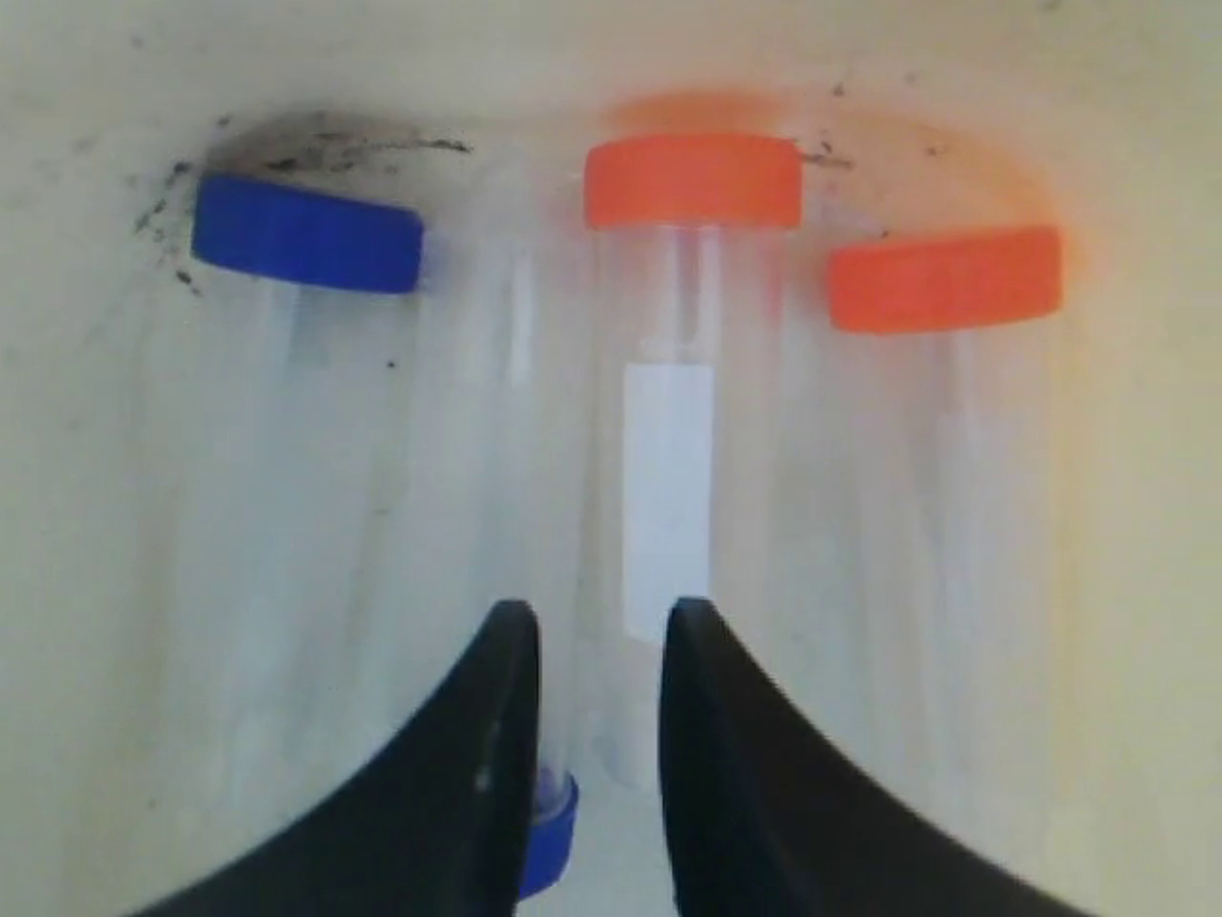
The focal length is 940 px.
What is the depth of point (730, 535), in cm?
17.0
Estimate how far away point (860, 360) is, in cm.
16.8
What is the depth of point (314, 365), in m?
0.170
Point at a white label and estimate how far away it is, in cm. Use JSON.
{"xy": [669, 459], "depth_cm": 16.7}
